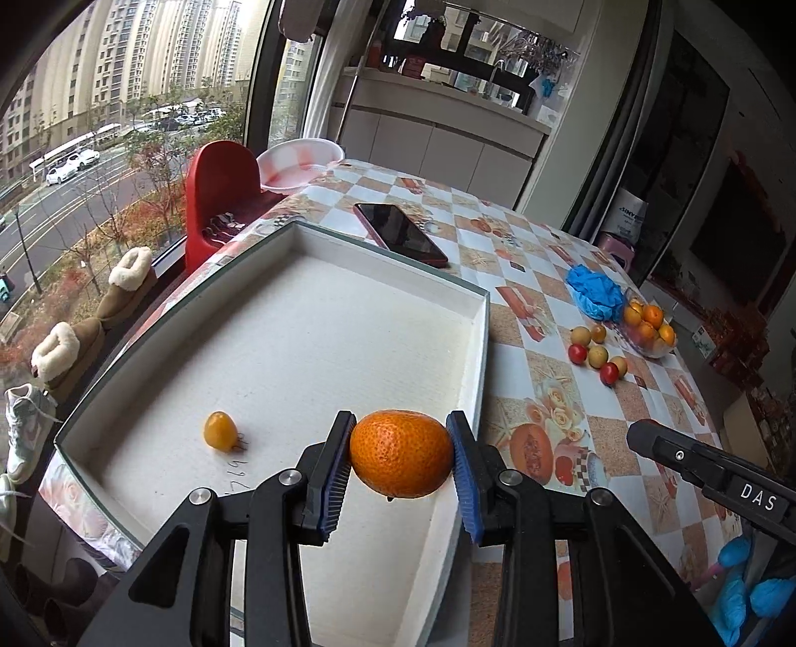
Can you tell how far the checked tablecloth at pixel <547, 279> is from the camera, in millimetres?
436 mm

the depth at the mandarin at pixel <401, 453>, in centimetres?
9.1 cm

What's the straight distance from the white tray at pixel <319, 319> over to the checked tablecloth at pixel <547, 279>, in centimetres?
36.2 cm

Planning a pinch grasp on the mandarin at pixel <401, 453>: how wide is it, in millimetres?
35 mm

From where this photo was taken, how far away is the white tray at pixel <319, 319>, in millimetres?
243 mm

